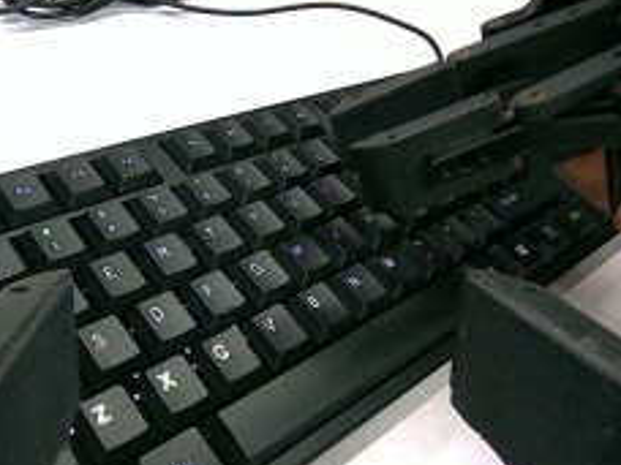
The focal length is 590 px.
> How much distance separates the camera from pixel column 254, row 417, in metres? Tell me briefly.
Pixel column 254, row 417 has a depth from the camera of 0.154 m.
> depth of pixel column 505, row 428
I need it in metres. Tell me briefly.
The estimated depth of pixel column 505, row 428 from the camera is 0.091 m.
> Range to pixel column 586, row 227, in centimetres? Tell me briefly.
From where the picture was taken, pixel column 586, row 227 is about 27.8 cm away.
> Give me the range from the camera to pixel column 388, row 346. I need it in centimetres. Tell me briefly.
The depth of pixel column 388, row 346 is 19.0 cm.
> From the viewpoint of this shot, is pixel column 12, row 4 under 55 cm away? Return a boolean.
true
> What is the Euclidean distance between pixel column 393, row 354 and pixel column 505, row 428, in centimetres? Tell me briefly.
As the crow flies, pixel column 393, row 354 to pixel column 505, row 428 is 9.8 cm.
